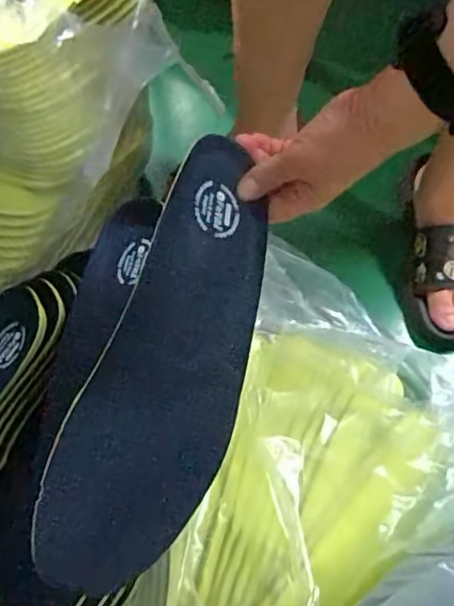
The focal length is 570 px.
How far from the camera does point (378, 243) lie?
0.671 m

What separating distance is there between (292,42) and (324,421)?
1.173 feet

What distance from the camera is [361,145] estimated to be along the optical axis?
1.171ft

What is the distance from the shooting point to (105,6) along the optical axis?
500 mm

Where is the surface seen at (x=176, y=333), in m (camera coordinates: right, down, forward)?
(-0.033, 0.020, 0.370)

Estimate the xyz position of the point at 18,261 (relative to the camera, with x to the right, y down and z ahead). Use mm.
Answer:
(-177, -35, 478)

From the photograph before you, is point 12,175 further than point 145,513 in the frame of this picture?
Yes

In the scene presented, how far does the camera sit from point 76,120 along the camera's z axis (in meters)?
0.463

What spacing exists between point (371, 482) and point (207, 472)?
200mm

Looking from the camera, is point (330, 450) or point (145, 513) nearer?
point (145, 513)

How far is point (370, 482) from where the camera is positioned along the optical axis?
1.608 ft

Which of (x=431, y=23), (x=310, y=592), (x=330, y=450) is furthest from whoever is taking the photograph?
(x=330, y=450)

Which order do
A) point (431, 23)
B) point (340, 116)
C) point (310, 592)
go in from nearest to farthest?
point (431, 23) < point (340, 116) < point (310, 592)

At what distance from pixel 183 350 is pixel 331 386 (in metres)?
0.206

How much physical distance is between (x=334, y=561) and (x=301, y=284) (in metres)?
0.260

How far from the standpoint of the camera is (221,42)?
85.4 cm

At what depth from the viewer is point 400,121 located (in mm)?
341

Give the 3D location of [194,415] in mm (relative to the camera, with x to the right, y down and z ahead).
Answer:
(-21, 71, 359)

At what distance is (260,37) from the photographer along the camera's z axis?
0.545m

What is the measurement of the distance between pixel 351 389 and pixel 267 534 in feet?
0.480

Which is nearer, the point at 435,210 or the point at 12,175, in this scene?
the point at 12,175

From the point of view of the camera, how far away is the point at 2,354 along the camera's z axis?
466 mm

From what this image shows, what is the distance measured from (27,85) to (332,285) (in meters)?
0.341
